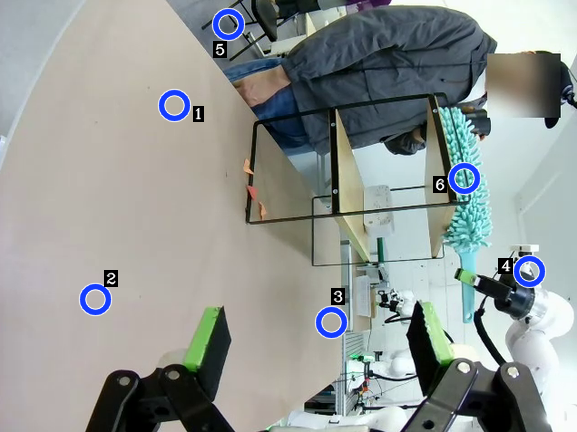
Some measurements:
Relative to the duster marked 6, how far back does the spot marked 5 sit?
The spot marked 5 is 154.8 cm farther back.
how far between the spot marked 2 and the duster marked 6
Straight line: 57.9 cm.
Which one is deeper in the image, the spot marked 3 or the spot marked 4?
It would be the spot marked 3.
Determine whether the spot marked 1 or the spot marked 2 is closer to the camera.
The spot marked 2 is nearer.
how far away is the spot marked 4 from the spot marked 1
Roughly 70.0 cm.
